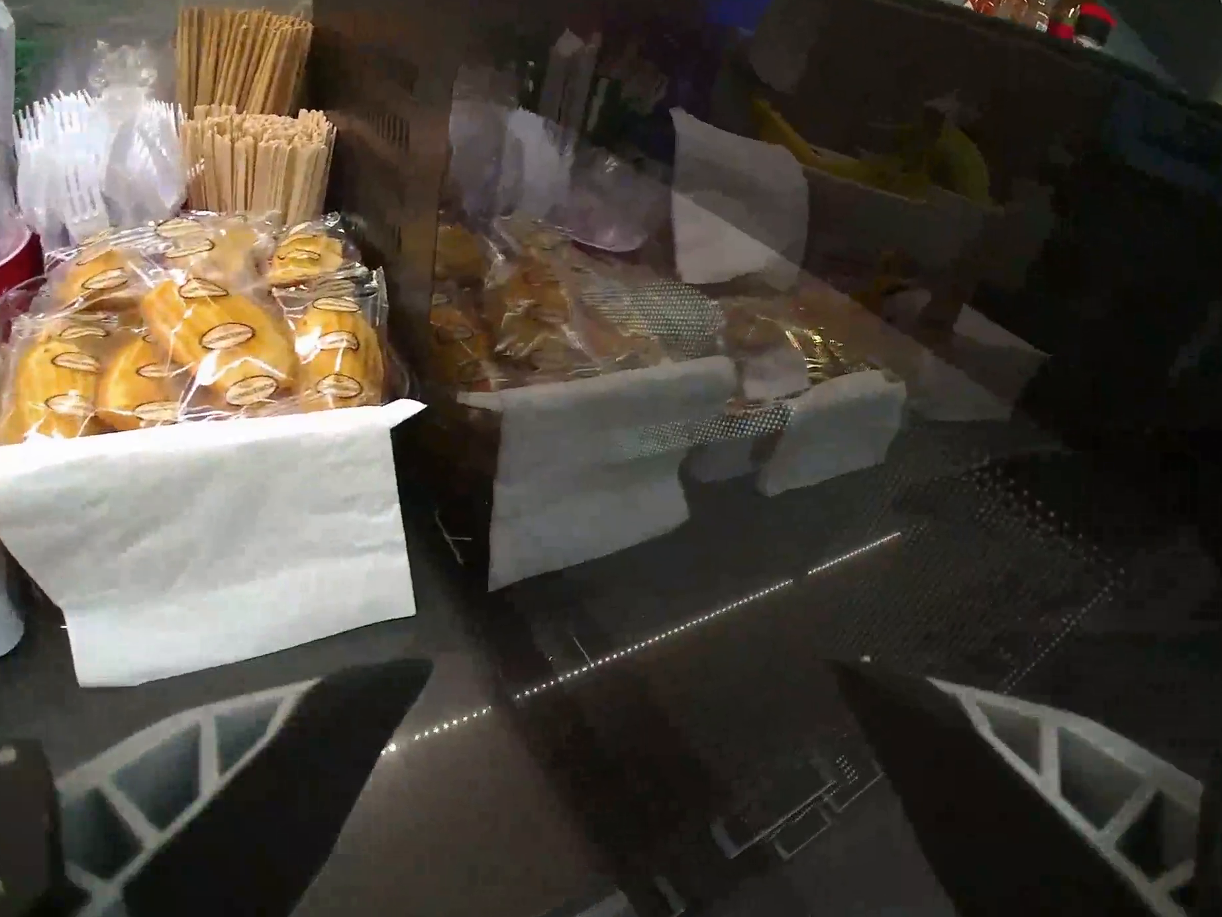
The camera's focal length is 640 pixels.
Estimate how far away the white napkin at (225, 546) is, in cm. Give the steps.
Physical size ≈ 16.4 cm
Edge pixels: (25, 567), (402, 528)
Apparent size = √((402 − 25)² + (567 − 528)²) = 379 px
Depth = focal length × physical size / apparent size = 640 × 16.4 / 379 = 27.7 cm
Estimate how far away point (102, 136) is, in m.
0.313
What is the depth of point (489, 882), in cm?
25.0
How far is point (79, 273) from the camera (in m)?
0.283
